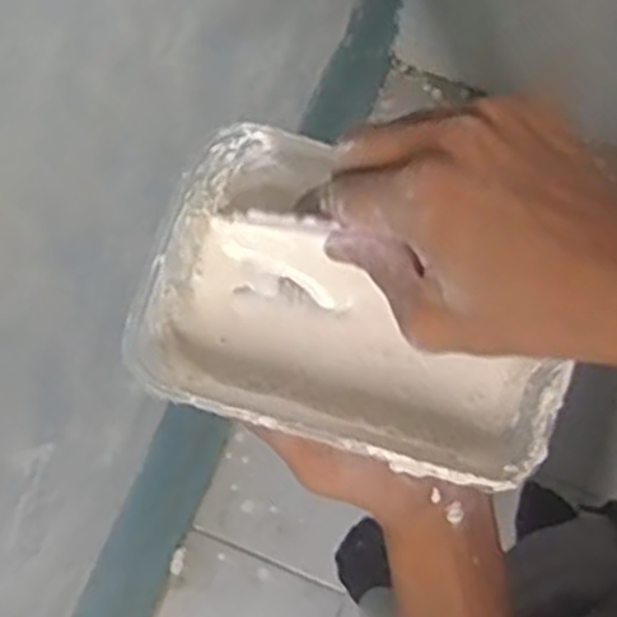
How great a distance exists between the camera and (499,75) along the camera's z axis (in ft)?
5.519

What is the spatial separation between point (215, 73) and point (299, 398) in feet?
1.064

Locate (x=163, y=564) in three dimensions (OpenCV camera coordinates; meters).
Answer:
(-0.243, 0.429, 1.532)

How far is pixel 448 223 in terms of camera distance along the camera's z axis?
28.1cm

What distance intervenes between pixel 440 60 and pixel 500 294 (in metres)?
1.494

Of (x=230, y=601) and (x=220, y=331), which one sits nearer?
(x=220, y=331)

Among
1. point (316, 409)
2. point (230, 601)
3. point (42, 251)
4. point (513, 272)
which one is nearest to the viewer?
point (513, 272)

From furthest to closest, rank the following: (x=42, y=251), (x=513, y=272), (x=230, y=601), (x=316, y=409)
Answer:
(x=230, y=601) > (x=42, y=251) > (x=316, y=409) > (x=513, y=272)

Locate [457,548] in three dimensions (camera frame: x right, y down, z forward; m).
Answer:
(0.067, 0.109, 0.411)

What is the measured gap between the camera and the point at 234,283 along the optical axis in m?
0.415

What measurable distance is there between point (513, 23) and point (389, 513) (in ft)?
4.359

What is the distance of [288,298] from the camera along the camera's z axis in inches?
16.36

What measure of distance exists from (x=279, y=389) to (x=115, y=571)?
121.2cm

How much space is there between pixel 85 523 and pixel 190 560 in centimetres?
75.8

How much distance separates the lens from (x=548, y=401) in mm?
374

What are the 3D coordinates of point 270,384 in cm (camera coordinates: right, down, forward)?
(-1.7, 3.4, 40.4)

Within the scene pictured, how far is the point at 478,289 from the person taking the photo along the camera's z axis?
0.941 ft

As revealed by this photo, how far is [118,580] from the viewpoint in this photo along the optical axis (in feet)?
4.942

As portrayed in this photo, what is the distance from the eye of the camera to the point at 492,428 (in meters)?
0.400

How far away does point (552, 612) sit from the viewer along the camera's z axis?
1.933 ft

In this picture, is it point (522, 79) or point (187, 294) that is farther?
point (522, 79)

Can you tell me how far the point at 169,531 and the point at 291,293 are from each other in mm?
1199

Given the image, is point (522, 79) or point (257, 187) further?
point (522, 79)
